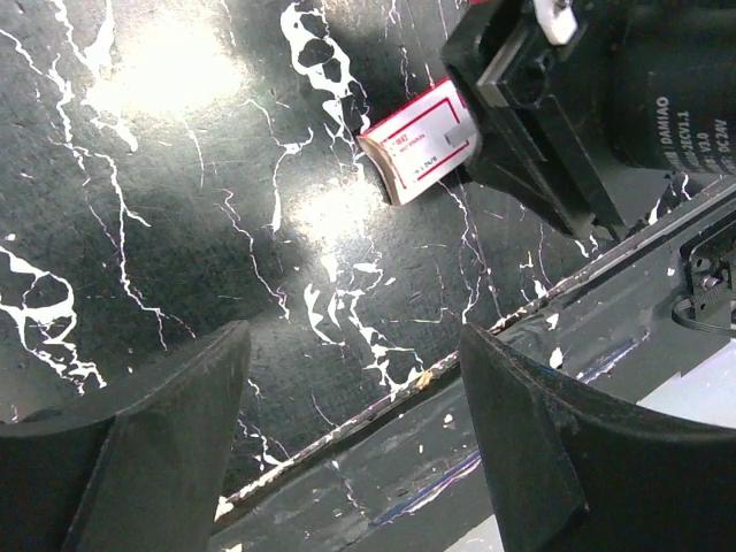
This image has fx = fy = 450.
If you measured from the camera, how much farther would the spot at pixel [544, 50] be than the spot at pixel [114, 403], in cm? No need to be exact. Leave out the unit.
4
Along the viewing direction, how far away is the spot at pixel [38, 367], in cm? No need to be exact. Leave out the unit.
19
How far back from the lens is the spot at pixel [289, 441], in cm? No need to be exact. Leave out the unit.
25
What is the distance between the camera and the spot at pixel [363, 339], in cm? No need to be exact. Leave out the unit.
25
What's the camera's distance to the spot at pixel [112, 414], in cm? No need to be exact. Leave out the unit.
7
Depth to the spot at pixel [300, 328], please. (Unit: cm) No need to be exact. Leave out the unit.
23
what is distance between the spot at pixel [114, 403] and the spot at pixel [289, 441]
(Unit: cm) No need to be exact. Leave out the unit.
18
